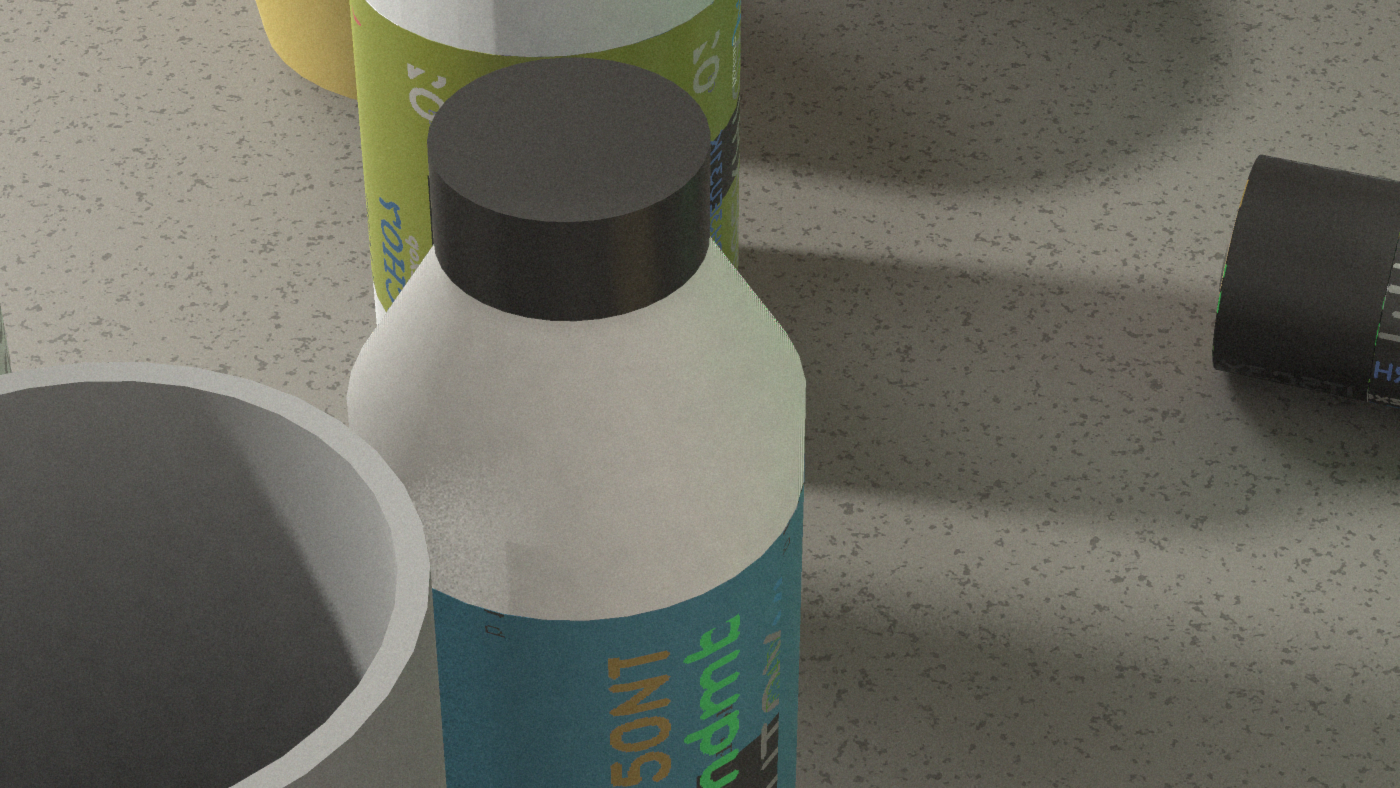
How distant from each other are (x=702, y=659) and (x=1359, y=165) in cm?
21.3

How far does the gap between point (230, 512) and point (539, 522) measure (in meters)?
0.04

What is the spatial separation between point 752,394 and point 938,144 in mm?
191

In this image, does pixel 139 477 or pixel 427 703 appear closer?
pixel 427 703

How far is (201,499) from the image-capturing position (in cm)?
32.5

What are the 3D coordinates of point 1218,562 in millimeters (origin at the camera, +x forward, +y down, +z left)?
(455, 24, -74)

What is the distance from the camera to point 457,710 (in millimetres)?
363

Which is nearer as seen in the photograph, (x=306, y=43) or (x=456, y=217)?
(x=456, y=217)

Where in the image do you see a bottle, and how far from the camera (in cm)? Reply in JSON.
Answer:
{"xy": [594, 445], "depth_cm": 34.0}

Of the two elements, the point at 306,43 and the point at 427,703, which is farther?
the point at 306,43

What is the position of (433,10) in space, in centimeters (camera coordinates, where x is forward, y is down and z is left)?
(42.7, -5.1, 3.5)

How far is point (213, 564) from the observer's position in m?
0.33

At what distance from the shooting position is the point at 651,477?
0.34 m

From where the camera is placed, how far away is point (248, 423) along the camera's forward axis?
31.6 cm

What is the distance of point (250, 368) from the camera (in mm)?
488

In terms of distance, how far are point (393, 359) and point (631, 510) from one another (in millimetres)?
32

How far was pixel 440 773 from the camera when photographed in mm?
307

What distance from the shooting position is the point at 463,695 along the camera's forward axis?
0.36 meters
